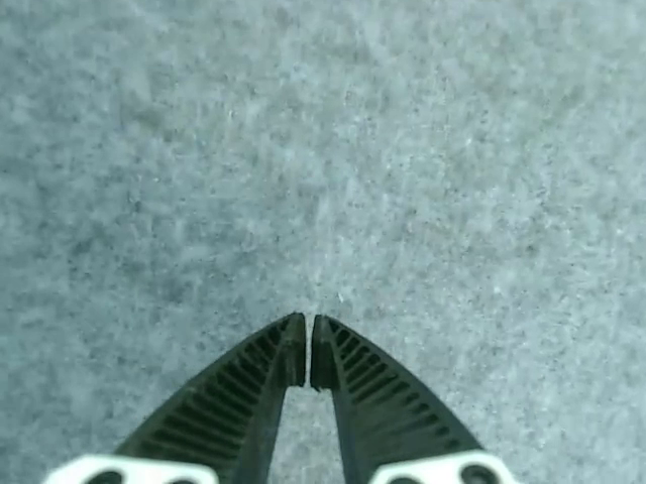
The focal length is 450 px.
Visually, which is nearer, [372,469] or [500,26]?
[372,469]

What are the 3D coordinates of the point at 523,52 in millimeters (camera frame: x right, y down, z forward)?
(64, -64, 155)

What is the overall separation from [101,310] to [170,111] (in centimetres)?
6.0

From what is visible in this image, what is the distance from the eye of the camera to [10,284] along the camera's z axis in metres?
0.12

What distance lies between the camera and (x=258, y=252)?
0.440 feet

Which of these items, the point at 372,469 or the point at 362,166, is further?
the point at 362,166

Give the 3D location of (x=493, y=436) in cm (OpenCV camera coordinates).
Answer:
(4.9, 5.9, 14.0)

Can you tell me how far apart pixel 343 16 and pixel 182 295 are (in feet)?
0.33

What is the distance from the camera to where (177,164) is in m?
0.13

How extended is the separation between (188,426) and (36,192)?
85 mm

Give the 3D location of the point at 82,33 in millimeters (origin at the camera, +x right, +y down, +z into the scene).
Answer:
(-74, -61, 133)

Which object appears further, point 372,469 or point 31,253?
point 31,253

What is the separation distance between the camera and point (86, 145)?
131 millimetres

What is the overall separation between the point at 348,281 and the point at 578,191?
0.276 feet

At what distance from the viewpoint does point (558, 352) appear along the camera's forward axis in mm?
146

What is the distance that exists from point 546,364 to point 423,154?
7.7 centimetres

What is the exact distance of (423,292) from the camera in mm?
141

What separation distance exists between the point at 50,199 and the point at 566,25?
0.17m

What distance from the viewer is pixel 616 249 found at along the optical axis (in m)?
0.15

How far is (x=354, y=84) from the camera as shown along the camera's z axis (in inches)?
5.69

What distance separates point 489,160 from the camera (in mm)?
149
